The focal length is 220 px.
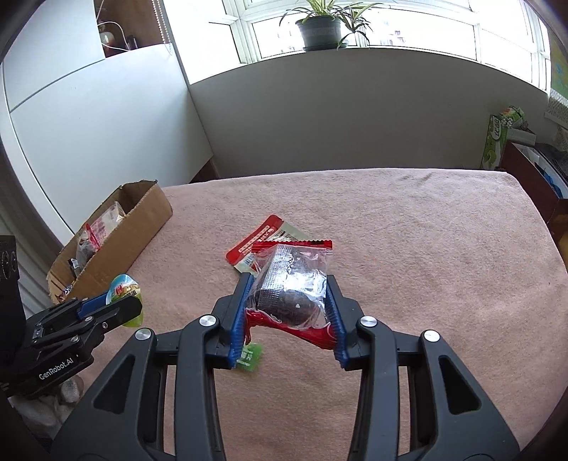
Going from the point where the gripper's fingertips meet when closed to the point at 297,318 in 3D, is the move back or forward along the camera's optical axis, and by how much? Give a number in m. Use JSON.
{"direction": "back", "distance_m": 0.041}

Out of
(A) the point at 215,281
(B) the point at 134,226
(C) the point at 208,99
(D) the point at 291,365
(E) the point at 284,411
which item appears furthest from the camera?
(C) the point at 208,99

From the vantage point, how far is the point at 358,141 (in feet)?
2.234

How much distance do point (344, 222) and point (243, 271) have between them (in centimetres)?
12.1

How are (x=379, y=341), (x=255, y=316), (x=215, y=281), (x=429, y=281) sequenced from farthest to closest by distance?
(x=215, y=281) > (x=429, y=281) > (x=255, y=316) > (x=379, y=341)

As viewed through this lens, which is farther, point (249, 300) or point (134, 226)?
point (134, 226)

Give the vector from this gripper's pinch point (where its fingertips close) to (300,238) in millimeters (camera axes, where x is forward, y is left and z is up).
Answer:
(100, -15, 21)

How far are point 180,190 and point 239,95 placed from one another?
459mm

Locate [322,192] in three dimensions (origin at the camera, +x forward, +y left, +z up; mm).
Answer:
(282, -49, 41)

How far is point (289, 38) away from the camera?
1.019 meters

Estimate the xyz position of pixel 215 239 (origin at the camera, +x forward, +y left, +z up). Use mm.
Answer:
(265, 88, -20)

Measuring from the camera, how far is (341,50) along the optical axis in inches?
19.04

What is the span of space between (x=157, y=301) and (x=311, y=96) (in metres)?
0.678

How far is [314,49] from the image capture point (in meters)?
0.507

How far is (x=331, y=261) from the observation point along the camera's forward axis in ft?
0.675

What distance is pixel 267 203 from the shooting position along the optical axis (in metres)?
0.293

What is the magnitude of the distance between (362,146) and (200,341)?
2.494 feet

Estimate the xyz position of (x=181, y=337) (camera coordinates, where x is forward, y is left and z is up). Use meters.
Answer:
(0.065, 0.038, -0.041)

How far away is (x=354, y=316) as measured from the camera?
0.265 feet

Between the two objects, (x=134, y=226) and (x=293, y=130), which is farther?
(x=293, y=130)

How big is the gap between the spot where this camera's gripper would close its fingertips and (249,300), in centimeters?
3.8

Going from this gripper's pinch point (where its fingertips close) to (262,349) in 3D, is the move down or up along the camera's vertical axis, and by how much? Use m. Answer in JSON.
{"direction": "down", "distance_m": 0.064}

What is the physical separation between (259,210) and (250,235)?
4.6cm

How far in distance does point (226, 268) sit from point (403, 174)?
26.5cm

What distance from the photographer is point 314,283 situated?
0.325 feet

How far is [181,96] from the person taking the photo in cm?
61.6

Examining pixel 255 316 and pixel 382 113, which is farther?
pixel 382 113
